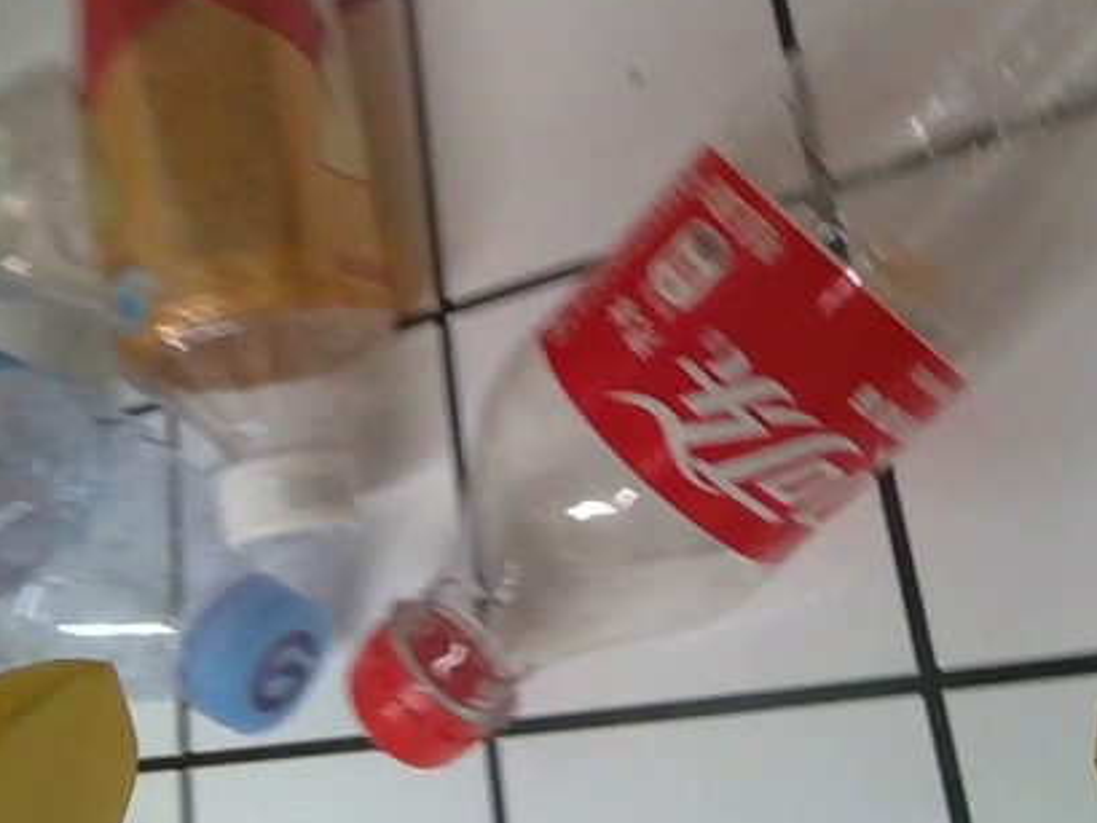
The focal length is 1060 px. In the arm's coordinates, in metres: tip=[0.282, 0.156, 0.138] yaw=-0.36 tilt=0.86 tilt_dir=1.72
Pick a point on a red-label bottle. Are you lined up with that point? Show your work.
Red-label bottle: at (765, 390)
Going straight down, the gripper lands at: (939, 650)
Error right in the image ≈ -0.009 m
Error up in the image ≈ 0.040 m
Image right, in the arm's axes = (cos(yaw), sin(yaw)) = (cos(-0.36), sin(-0.36)) = (0.936, -0.352)
Image up, in the arm's axes = (-sin(yaw), cos(yaw)) = (0.352, 0.936)
Move = error right × image right + error up × image up = -0.009 × (0.936, -0.352) + 0.040 × (0.352, 0.936) = (0.006, 0.041) m
New position = tip + move = (0.282, 0.156) + (0.006, 0.041) = (0.288, 0.197) m
Length of the move = √(0.006² + 0.041²) = 0.041 m
Lined up (within 0.02 m)? 0.041 ≥ 0.02, so no
